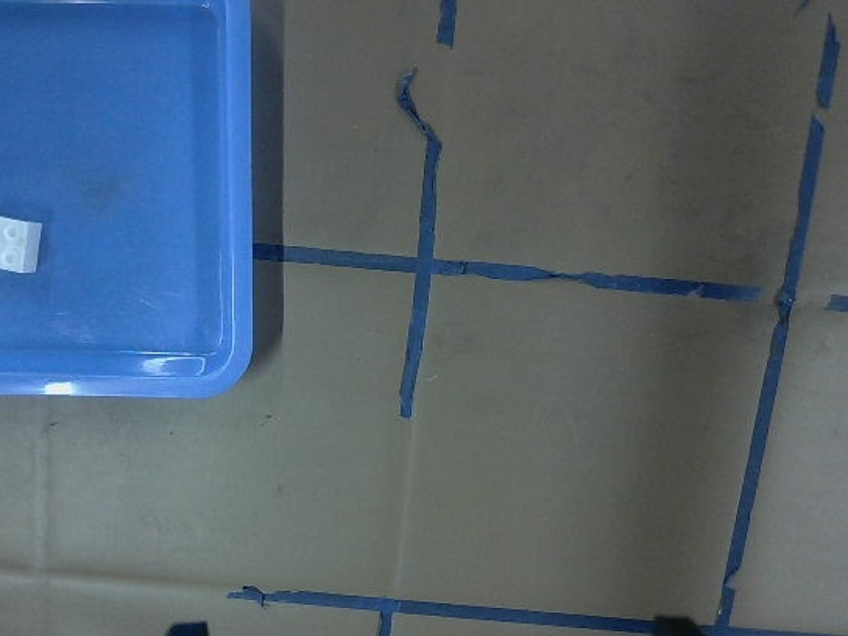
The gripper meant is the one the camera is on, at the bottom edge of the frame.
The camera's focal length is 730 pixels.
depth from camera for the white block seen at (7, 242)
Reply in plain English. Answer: It's 45.0 centimetres away.
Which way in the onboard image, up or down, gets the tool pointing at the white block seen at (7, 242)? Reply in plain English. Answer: The gripper should go up.
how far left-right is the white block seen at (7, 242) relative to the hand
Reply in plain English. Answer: About 24.0 centimetres left.
